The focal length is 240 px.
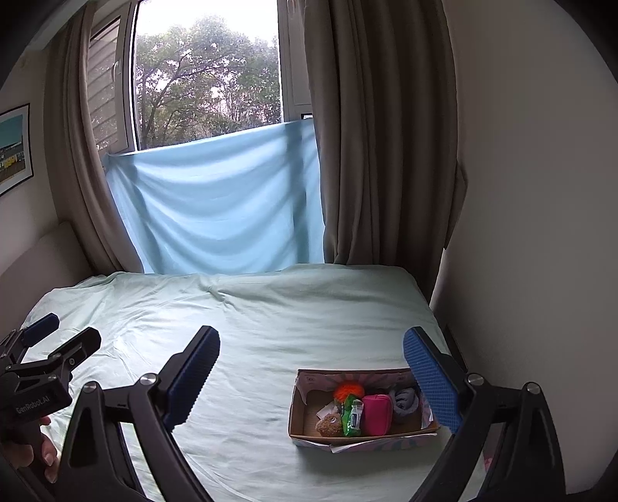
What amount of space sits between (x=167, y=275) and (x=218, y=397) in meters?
0.75

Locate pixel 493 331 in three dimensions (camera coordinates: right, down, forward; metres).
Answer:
(0.594, 0.222, 0.567)

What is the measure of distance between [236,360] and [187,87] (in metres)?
1.23

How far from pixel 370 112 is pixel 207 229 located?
951 mm

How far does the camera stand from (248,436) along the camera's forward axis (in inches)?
17.66

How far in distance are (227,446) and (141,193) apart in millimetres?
1273

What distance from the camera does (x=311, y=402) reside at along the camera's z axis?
51.9cm

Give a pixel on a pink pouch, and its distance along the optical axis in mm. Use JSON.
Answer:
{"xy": [377, 414], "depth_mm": 416}

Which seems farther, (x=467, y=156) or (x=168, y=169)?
(x=168, y=169)

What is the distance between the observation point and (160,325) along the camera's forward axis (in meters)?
0.76

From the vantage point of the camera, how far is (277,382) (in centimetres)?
58.3

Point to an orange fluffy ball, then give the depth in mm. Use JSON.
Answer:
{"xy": [348, 389], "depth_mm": 481}

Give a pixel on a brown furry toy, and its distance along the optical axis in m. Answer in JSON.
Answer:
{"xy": [328, 425], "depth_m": 0.394}

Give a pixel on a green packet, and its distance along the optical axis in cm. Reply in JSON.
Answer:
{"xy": [352, 416], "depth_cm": 40.2}

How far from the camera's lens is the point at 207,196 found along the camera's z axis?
1.06 metres

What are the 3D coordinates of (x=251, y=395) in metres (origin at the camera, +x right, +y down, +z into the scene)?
(-0.157, 0.356, 0.552)

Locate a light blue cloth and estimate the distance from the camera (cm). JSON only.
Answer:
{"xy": [216, 209], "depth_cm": 109.9}

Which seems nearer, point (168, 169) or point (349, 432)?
point (349, 432)

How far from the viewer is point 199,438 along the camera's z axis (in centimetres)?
42.7

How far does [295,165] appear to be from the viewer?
1001 mm

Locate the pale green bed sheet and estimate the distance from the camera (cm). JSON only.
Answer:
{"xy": [251, 317], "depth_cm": 80.4}

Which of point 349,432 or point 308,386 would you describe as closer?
point 349,432

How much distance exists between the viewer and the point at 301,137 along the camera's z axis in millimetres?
935
